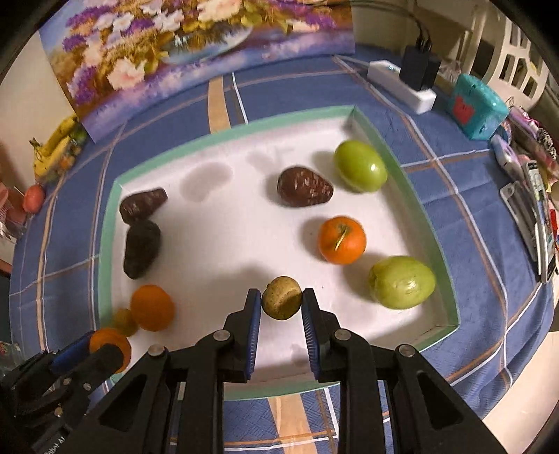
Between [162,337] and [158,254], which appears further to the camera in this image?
[158,254]

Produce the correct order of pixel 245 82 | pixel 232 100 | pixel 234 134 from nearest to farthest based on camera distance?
1. pixel 234 134
2. pixel 232 100
3. pixel 245 82

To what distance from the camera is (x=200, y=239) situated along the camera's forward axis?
18.5 cm

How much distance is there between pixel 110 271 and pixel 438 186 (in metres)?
0.35

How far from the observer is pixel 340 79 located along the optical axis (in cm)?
25.8

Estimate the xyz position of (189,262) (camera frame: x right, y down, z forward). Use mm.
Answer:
(-79, 20, 179)

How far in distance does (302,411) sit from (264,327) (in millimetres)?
77

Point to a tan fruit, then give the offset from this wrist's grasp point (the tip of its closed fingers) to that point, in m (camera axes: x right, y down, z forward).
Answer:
(281, 297), offset (0.001, -0.006, -0.016)

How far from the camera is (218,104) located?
253mm

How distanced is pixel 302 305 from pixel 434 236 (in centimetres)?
11.3

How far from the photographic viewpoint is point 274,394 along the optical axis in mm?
110

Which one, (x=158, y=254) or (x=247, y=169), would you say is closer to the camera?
(x=158, y=254)

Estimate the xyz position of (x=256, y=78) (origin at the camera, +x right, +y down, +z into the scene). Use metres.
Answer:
(-0.035, -0.263, 0.276)

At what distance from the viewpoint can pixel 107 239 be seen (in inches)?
6.94

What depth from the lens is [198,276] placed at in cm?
17.3

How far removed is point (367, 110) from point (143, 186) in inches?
11.65

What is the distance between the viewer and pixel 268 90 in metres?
0.25

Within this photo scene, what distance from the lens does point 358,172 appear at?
15.8 cm

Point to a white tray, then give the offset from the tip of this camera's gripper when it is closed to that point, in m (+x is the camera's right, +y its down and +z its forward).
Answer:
(372, 224), offset (0.079, -0.050, 0.041)
